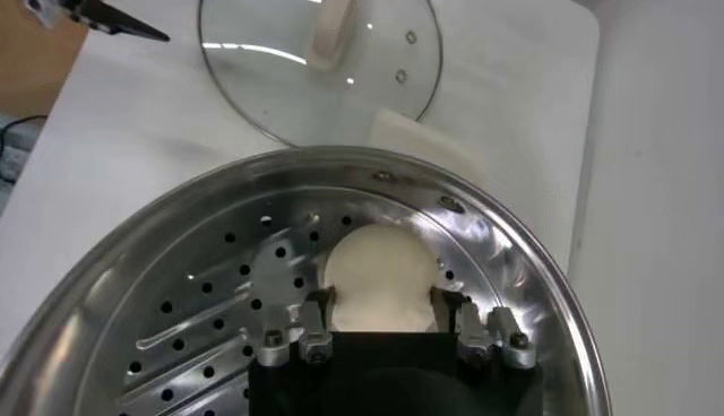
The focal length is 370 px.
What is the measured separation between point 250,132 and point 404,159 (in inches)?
9.79

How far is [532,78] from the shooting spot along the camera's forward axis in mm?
496

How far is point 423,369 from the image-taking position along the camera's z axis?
14.1cm

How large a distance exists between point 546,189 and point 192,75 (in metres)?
0.443

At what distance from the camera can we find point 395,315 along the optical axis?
8.69 inches

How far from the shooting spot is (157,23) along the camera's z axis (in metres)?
0.390

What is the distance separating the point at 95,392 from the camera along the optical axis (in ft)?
0.654

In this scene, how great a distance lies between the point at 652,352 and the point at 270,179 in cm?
39.1

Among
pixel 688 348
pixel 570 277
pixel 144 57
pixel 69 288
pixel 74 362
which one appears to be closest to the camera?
pixel 69 288

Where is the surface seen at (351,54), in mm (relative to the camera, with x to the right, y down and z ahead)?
(-17, -180, 430)

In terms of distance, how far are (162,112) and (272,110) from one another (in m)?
0.110

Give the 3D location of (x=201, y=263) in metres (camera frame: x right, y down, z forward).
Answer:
(-0.102, 0.034, 0.229)

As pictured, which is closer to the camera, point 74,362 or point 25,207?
point 74,362

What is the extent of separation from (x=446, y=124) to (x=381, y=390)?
37.6 centimetres

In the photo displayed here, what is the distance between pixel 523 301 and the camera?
0.768ft

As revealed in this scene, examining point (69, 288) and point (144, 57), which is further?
point (144, 57)

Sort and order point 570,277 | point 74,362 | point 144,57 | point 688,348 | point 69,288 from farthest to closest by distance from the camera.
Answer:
point 570,277 > point 144,57 > point 688,348 > point 74,362 > point 69,288

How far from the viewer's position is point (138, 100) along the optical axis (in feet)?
1.227

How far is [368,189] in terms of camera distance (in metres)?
0.237

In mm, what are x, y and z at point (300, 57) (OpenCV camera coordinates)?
(-75, -173, 418)

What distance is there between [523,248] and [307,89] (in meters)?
0.300

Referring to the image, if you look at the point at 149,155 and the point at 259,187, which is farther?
the point at 149,155

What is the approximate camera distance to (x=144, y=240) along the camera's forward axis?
0.169 meters
